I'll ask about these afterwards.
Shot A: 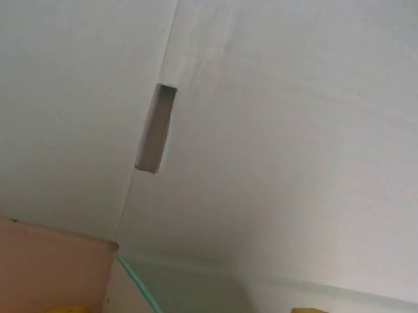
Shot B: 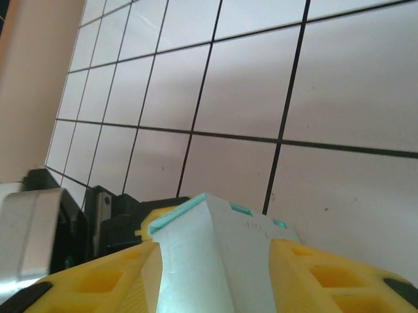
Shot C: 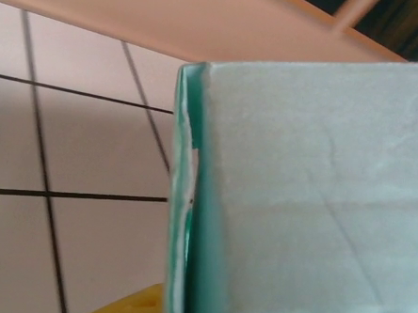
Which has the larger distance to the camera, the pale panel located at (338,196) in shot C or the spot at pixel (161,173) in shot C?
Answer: spot at pixel (161,173) in shot C
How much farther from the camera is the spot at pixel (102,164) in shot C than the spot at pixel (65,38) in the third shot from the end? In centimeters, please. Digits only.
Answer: 16.7
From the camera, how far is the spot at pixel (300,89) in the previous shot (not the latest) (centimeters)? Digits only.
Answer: 20.2
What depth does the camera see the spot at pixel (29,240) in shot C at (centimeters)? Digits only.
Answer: 19.2
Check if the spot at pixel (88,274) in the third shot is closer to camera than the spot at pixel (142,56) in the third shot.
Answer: yes
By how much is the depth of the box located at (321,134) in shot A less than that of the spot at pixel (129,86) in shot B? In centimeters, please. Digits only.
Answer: 25.8
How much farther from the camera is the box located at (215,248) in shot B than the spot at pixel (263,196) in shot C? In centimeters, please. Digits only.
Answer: 6.3
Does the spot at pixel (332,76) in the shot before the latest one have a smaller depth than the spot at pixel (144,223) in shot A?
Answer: no
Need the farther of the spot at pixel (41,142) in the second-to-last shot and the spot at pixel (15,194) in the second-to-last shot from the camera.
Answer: spot at pixel (41,142) in the second-to-last shot
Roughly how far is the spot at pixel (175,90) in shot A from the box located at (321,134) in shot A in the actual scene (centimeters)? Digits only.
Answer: 4.0
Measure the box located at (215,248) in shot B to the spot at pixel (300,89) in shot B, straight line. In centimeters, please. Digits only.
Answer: 14.8
